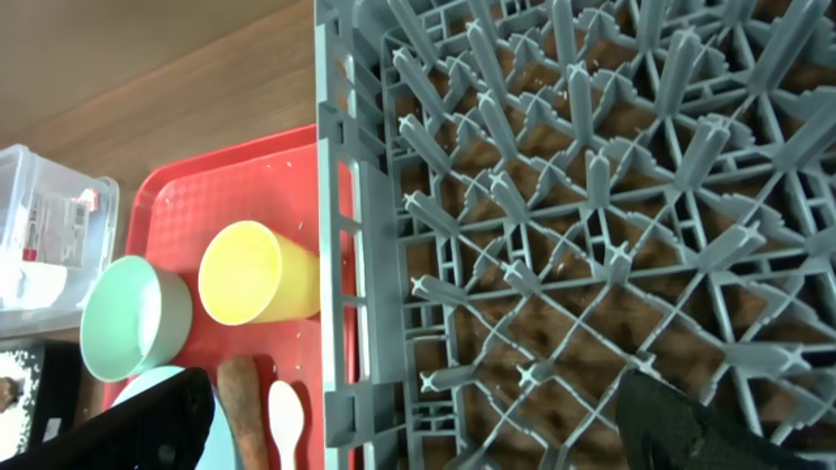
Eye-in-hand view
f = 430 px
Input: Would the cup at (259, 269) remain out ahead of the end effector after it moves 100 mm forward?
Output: Yes
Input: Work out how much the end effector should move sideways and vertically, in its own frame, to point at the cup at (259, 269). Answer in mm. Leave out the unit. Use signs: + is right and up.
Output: [-128, -99]
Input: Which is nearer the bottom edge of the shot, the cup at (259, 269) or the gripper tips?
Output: The gripper tips
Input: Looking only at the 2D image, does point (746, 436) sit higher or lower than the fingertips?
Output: Lower
